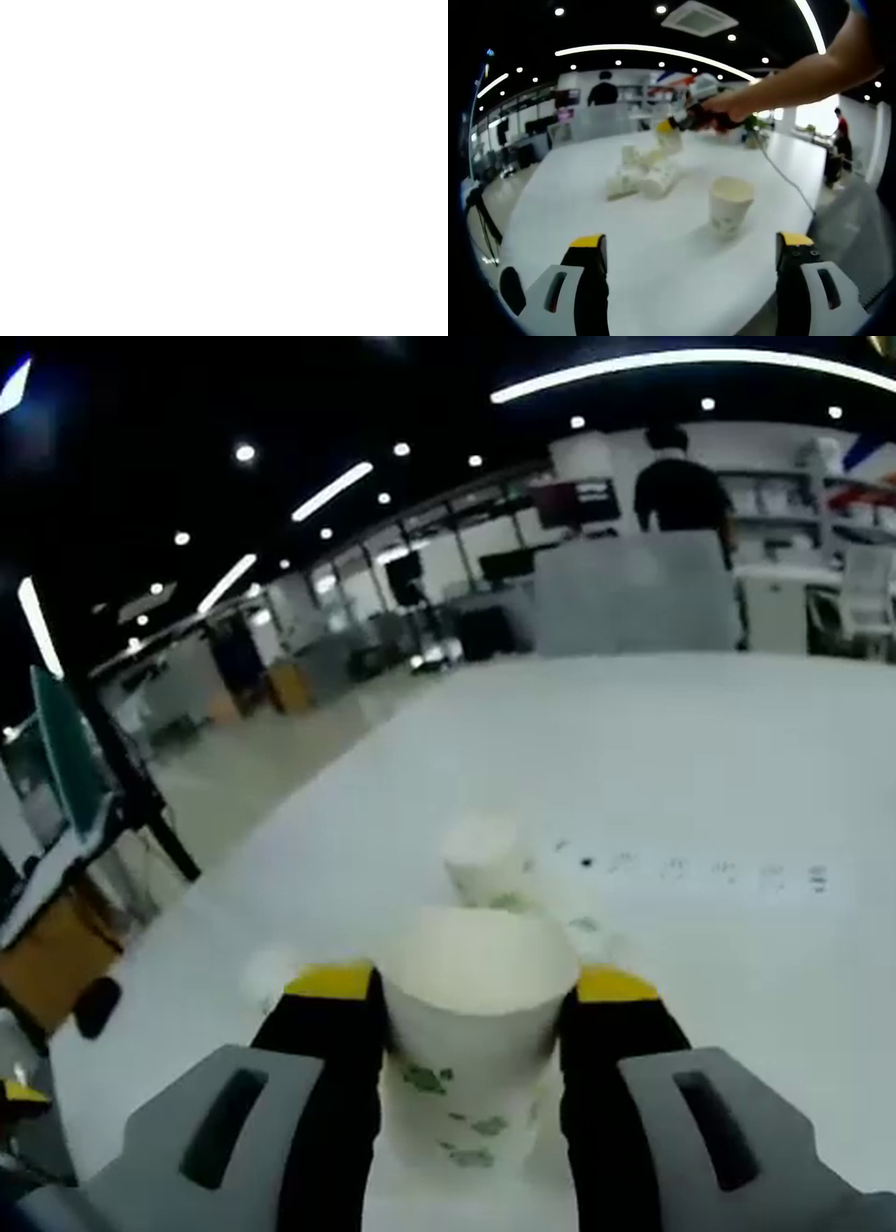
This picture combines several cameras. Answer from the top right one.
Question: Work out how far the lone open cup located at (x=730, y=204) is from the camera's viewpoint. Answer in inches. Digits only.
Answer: 7.5

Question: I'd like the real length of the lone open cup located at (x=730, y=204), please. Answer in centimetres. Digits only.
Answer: 9.0

